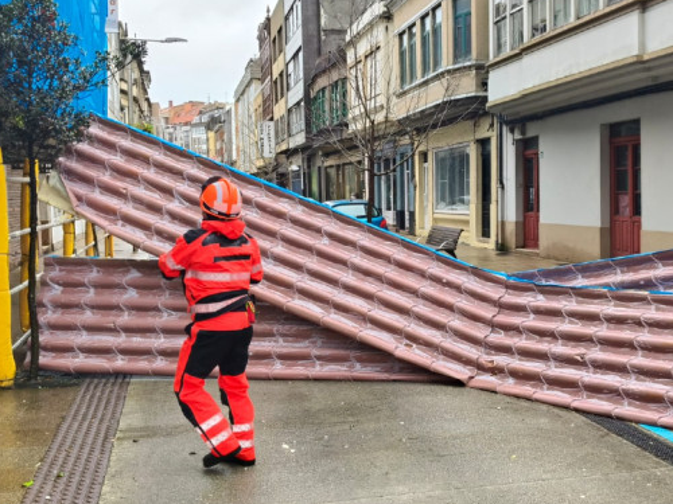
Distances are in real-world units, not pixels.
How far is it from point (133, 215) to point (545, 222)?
12.3 m

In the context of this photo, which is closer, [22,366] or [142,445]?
[142,445]

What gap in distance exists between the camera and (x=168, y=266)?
17.1 feet

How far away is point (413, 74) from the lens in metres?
24.2

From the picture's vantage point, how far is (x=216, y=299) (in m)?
5.09

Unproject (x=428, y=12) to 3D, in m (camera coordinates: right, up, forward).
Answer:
(2.66, 6.91, 22.29)

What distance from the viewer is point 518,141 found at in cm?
1957

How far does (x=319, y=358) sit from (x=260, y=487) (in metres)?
2.73

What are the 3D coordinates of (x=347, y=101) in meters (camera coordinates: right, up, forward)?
(0.44, 5.67, 29.36)

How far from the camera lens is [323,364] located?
746cm

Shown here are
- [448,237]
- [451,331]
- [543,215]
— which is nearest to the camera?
[451,331]

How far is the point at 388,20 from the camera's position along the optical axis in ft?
86.5

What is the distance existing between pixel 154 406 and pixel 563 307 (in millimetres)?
3662

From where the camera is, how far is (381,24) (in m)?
26.8

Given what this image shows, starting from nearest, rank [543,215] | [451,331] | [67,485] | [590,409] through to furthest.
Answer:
[67,485] → [590,409] → [451,331] → [543,215]

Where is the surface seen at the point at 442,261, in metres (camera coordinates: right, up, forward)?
(1.11, -0.10, 8.14)

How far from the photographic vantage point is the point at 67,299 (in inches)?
302

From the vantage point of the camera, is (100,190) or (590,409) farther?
(100,190)

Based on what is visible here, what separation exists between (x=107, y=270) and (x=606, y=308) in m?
4.70

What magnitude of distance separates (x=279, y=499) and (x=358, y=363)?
2.93 m

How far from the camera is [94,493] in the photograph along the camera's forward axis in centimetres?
474

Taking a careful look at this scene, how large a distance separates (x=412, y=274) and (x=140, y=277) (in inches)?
106

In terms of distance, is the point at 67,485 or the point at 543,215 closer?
the point at 67,485
